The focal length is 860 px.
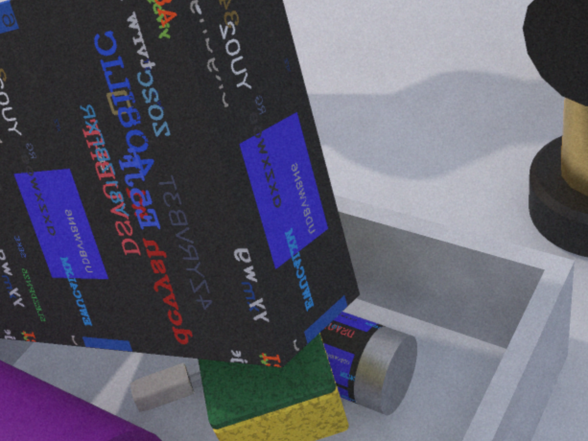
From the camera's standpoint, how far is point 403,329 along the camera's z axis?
0.49 metres

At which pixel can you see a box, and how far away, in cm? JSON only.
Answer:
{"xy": [131, 163], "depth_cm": 32.8}

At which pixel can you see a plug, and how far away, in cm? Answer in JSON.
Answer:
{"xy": [165, 386], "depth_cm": 47.0}

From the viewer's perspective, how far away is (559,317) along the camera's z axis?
41.3cm

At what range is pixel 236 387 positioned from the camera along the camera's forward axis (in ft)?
1.25

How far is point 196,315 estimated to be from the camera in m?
0.34

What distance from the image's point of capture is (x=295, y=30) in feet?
2.42

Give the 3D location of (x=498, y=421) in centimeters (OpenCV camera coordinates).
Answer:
(8.4, 8.2, 35.6)

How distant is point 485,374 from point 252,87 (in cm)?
22.5

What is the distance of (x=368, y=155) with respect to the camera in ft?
1.98

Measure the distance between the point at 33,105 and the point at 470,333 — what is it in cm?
26.2

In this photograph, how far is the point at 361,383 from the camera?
42.9 cm

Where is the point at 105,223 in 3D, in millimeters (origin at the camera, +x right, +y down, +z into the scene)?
(-77, 1, 351)

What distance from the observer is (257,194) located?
1.038 ft
